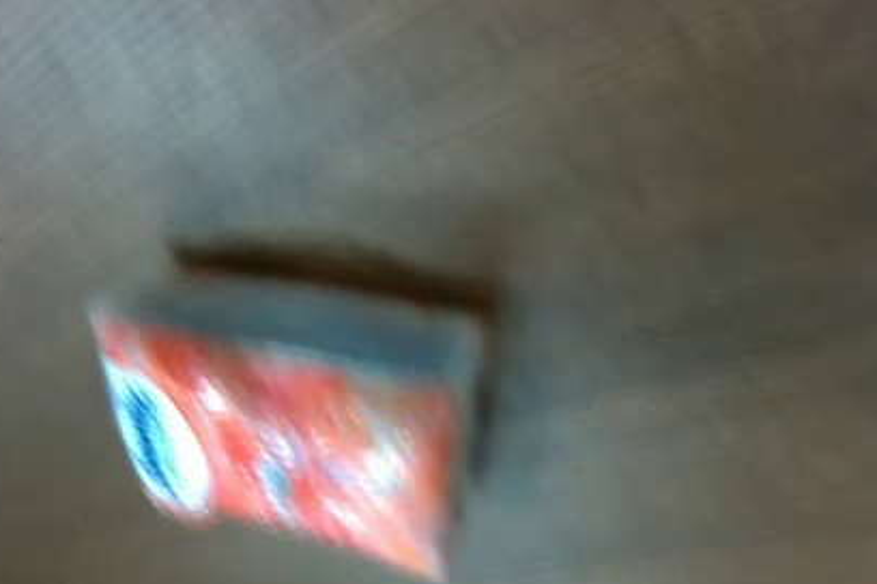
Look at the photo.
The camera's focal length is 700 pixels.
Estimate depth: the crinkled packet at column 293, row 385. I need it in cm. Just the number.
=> 12.3
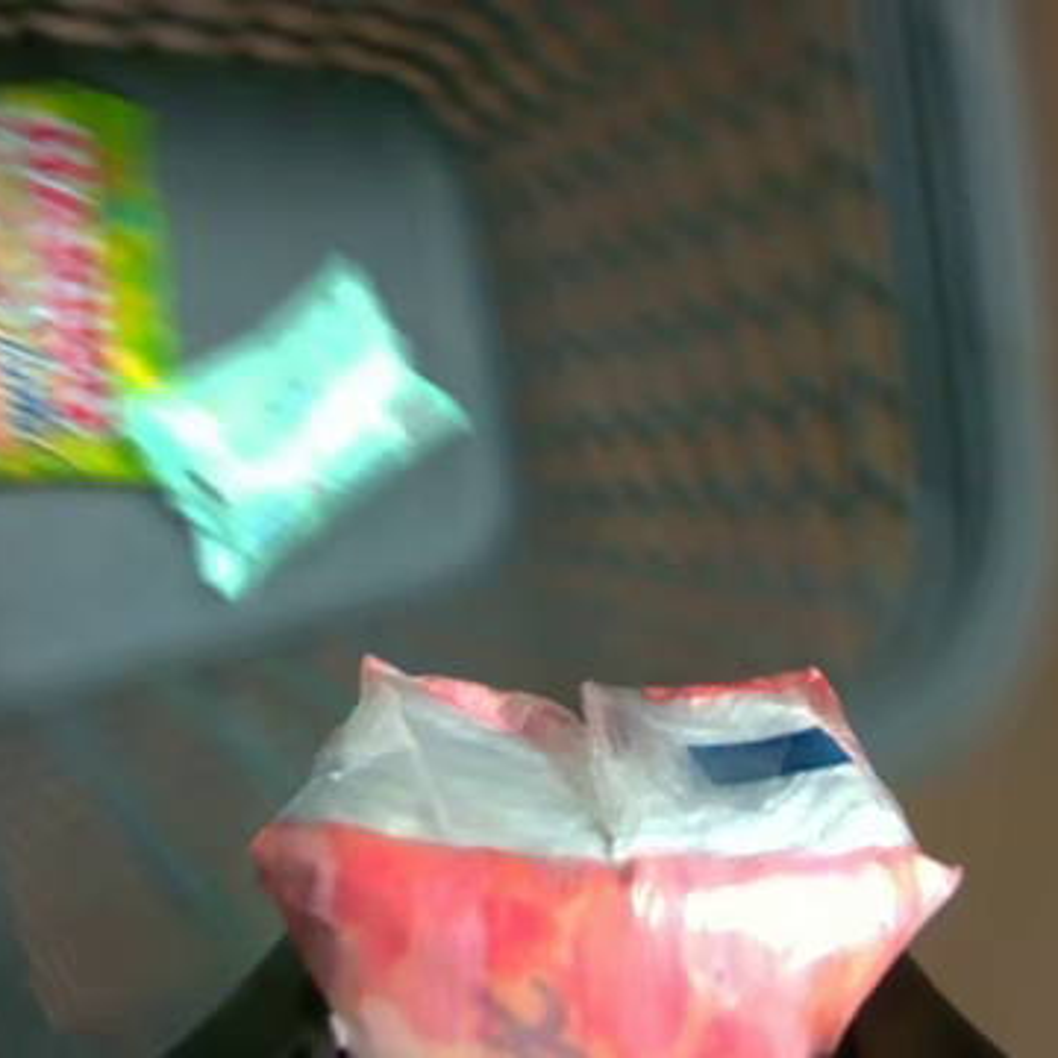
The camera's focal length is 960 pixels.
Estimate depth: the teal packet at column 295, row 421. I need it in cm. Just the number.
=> 39.2
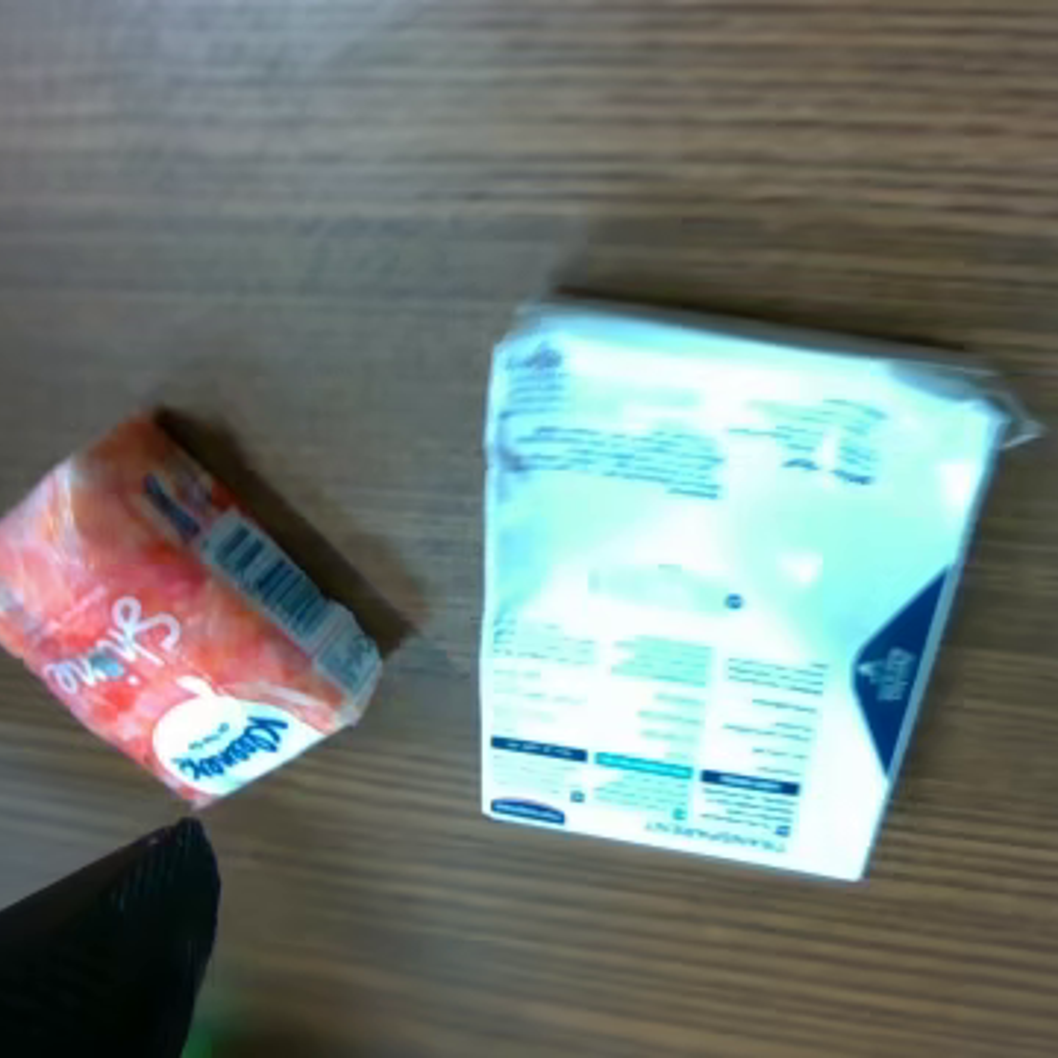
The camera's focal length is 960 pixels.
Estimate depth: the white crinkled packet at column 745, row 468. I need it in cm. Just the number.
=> 14.9
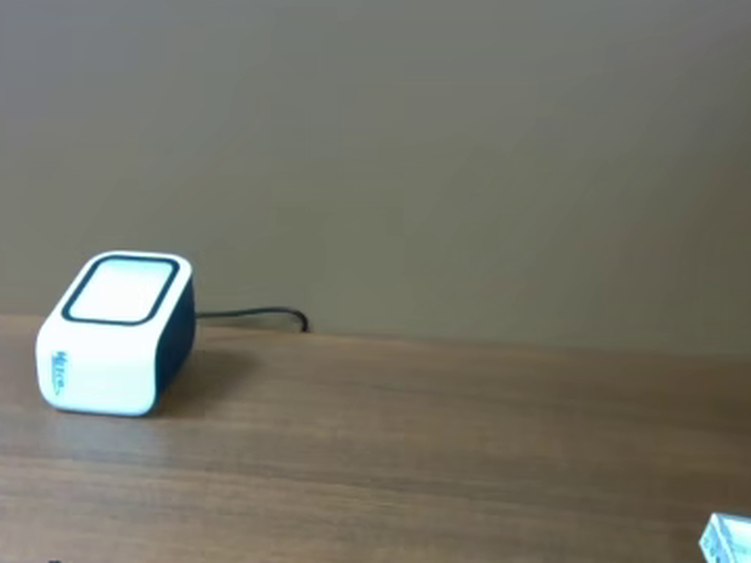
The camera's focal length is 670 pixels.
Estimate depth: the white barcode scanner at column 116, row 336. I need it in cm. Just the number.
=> 47.7
